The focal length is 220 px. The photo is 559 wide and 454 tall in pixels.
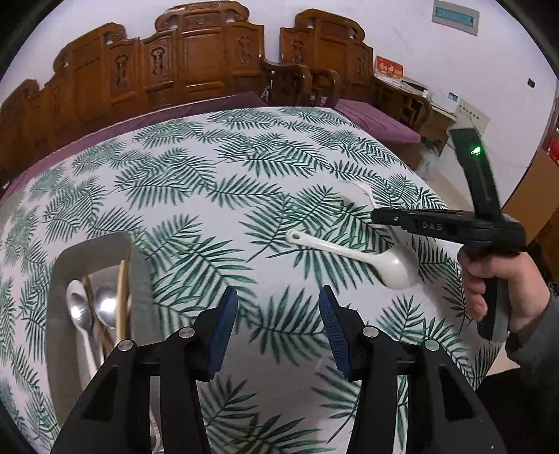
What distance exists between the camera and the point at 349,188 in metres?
0.340

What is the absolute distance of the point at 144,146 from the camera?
0.391 m

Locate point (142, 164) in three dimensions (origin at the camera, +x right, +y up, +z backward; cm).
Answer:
(-27.2, 14.5, -34.5)

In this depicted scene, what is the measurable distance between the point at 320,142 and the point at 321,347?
411mm

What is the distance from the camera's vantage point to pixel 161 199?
0.935 feet

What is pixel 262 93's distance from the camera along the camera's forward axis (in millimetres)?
998

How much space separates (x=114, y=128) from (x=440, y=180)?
7.511ft

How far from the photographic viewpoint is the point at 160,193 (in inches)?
11.56

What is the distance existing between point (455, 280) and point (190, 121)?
2.210 ft

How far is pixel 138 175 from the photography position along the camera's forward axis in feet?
1.058

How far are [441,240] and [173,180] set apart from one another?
45.8 centimetres

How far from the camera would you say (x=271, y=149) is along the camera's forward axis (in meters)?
0.396

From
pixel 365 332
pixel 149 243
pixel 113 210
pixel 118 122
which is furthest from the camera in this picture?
pixel 118 122

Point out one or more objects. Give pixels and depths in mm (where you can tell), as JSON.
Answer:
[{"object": "white ceramic spoon", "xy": [353, 253], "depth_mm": 247}, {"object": "round table", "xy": [196, 168], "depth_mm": 341}, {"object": "metal tray", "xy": [70, 258]}]

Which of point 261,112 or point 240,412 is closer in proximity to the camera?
point 240,412

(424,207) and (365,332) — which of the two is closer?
(365,332)

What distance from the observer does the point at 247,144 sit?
0.406 metres

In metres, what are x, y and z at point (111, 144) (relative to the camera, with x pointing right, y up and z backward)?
(-0.454, 0.253, -0.409)
